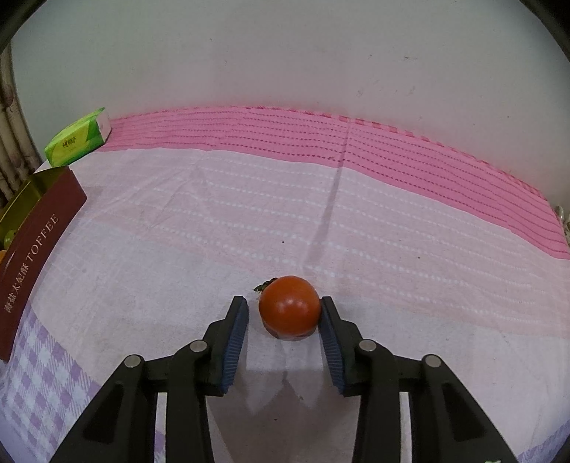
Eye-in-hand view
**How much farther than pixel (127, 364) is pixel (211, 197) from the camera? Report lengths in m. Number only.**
0.130

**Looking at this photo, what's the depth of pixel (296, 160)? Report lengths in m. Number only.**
0.224

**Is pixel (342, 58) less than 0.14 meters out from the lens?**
No

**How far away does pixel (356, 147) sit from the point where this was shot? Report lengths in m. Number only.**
0.246

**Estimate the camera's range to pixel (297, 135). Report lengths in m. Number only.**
0.264

